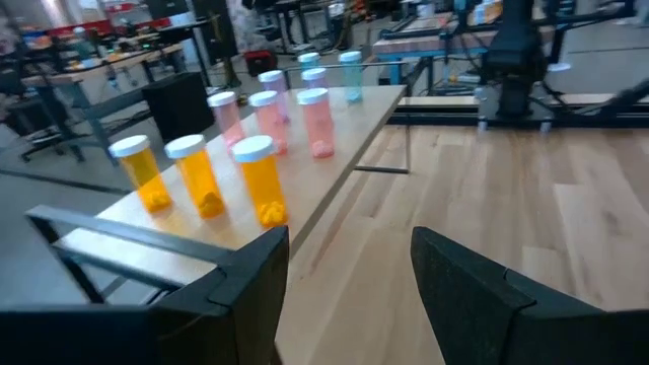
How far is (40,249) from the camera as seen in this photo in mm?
2015

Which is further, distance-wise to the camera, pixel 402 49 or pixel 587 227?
pixel 402 49

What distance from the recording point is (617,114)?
572mm

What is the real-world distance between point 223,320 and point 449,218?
432mm

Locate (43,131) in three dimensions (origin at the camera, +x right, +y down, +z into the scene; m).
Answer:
(-2.922, -0.557, 3.345)

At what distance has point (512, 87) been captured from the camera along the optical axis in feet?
2.033

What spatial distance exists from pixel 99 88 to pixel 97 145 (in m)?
0.651

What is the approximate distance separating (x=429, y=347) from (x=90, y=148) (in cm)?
404.7

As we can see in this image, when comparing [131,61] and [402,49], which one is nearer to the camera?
[402,49]

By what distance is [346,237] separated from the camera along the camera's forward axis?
444 millimetres

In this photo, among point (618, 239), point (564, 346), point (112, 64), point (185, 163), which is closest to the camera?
point (564, 346)

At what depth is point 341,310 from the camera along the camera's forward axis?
13.68 inches

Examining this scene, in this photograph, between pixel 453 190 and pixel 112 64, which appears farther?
pixel 112 64

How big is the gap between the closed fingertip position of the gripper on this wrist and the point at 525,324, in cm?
5.9

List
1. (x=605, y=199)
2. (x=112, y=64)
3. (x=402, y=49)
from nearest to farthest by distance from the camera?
(x=605, y=199), (x=402, y=49), (x=112, y=64)

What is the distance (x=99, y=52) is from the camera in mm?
3071

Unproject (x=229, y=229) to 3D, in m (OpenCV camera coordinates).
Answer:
(-0.073, 0.033, 0.246)

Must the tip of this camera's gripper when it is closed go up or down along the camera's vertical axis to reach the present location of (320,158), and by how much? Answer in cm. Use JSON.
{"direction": "up", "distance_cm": 4.5}

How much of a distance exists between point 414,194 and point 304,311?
250 mm

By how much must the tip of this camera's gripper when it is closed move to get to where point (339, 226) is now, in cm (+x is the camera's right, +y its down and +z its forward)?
(0.8, 4.0, 35.8)

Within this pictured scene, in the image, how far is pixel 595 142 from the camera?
543 mm

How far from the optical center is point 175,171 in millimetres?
338

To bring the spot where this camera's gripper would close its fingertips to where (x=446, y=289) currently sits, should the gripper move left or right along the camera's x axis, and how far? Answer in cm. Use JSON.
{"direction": "right", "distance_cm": 2.0}

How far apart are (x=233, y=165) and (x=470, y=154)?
1.392 feet

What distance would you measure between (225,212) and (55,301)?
75.59 inches

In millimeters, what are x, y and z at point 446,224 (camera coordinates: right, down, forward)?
(159, 52, 433)

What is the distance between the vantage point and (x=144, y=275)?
217 millimetres
